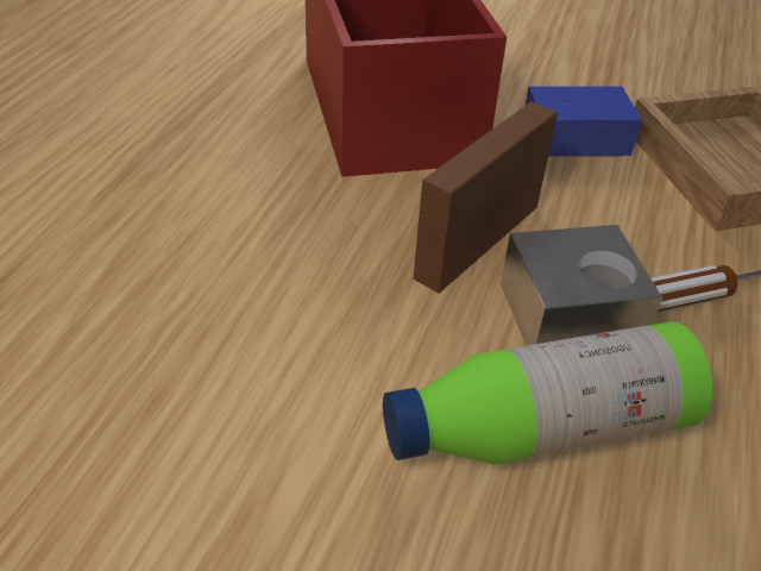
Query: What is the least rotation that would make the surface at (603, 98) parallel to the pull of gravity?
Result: 90 deg
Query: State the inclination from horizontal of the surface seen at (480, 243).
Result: 90 deg
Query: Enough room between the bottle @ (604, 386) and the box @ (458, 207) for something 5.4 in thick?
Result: no
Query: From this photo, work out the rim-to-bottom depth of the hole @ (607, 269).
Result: 0.4 in
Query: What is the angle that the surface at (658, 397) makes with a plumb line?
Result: 33 deg
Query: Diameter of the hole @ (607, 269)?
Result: 1.2 in
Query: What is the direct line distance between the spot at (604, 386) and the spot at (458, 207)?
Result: 4.9 in
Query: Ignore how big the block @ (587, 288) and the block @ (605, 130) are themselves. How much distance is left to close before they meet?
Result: 4.8 in
